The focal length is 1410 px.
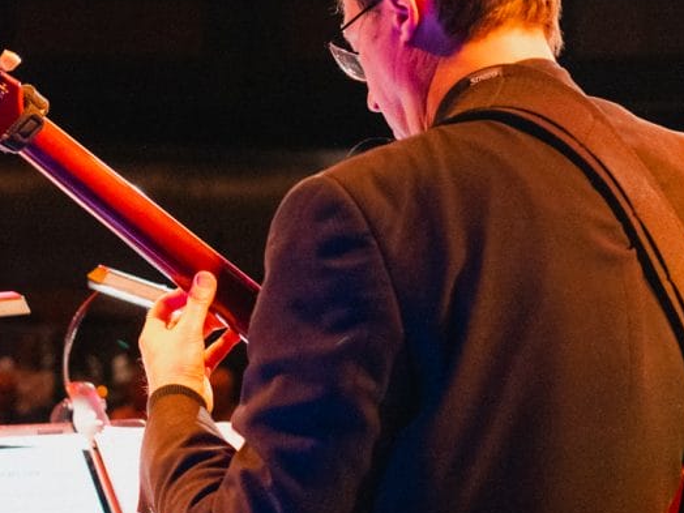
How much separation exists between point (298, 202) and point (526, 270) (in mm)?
200

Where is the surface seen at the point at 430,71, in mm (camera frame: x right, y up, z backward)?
(85, 179, -1377)

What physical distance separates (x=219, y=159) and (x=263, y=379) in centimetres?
860

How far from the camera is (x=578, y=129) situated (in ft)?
4.24

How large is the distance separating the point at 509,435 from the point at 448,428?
5 centimetres

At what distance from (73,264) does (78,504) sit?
7814mm

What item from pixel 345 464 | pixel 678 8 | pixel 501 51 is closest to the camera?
pixel 345 464

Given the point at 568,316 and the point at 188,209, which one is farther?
the point at 188,209

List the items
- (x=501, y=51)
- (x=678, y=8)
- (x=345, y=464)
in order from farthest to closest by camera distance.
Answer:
(x=678, y=8)
(x=501, y=51)
(x=345, y=464)

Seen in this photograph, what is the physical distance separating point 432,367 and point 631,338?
0.60 ft

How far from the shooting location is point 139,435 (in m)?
2.10

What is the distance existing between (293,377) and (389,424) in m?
0.09

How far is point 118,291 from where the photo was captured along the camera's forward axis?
1752 mm

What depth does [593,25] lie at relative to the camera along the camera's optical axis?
8983mm

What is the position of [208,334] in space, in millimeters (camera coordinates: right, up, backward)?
(-151, -88, -1585)

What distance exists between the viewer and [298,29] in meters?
9.15

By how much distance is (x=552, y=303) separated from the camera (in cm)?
119

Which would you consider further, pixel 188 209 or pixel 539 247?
pixel 188 209

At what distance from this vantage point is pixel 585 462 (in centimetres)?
119

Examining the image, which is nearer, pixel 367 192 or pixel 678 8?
pixel 367 192

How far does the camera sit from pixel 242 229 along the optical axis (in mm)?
9639

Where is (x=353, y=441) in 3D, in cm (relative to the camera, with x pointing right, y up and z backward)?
(1, -15, -113)

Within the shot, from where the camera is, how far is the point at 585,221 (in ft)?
4.04
